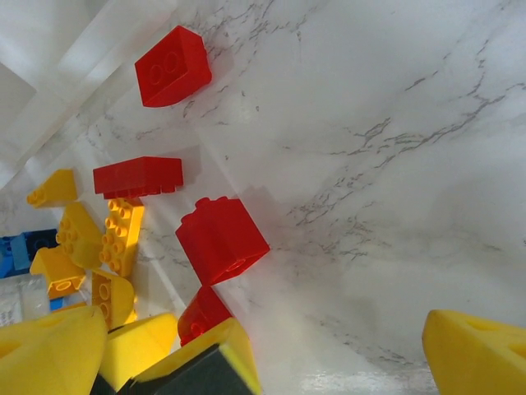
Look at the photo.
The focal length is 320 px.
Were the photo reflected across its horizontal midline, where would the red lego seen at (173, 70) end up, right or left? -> left
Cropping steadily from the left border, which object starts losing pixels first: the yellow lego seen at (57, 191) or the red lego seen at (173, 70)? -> the yellow lego
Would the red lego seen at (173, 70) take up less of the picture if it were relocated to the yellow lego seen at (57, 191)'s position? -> yes
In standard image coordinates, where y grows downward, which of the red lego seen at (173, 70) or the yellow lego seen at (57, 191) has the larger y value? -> the yellow lego
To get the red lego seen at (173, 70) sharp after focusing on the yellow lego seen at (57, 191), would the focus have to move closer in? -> yes
